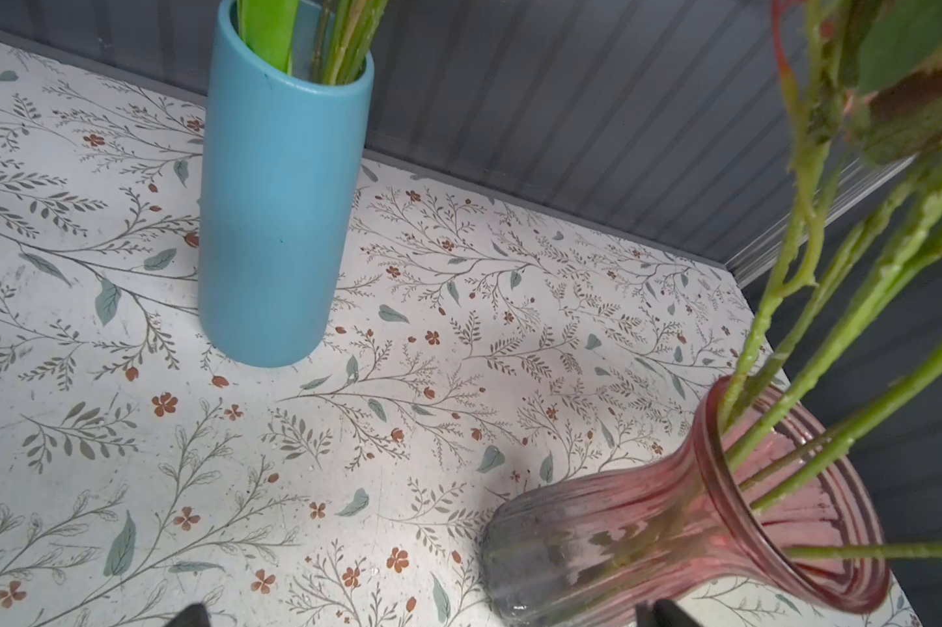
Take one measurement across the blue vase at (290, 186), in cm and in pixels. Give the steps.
True size ≈ 8.0 cm
Edge pixels: (202, 173), (352, 195)
Size in pixels = √((352 − 202)² + (195 − 173)²) = 152 px
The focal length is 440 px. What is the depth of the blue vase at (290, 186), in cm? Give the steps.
Distance = focal length × true size / size in pixels = 440 × 8.0 / 152 = 23.2 cm
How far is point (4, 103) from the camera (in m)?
0.374
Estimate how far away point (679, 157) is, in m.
0.625
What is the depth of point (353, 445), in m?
0.351
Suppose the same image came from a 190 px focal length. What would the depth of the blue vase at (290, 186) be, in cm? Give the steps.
Distance = focal length × true size / size in pixels = 190 × 8.0 / 152 = 10.0 cm
